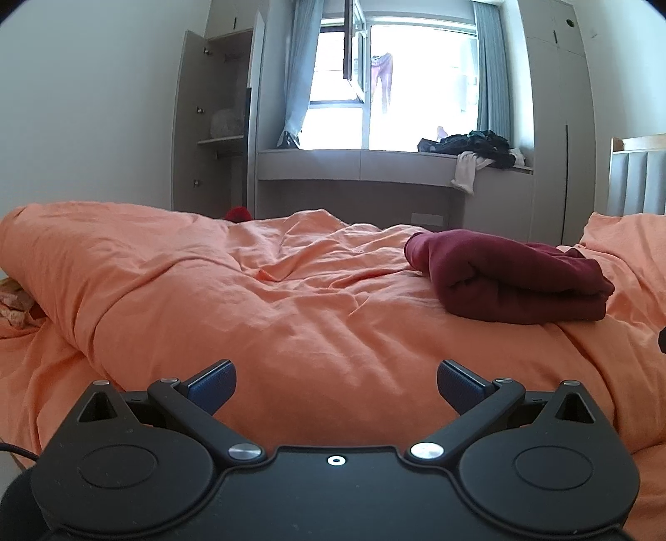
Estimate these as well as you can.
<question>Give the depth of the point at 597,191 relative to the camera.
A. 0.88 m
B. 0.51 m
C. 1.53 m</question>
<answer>C.</answer>
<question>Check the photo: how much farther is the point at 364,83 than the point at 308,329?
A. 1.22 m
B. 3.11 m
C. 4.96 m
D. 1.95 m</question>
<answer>D.</answer>
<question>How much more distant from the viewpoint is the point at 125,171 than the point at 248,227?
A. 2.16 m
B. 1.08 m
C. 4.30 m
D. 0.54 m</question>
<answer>D.</answer>
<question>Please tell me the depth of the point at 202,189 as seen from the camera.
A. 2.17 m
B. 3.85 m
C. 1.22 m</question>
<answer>A.</answer>
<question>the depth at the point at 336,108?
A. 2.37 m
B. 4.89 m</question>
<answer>A.</answer>
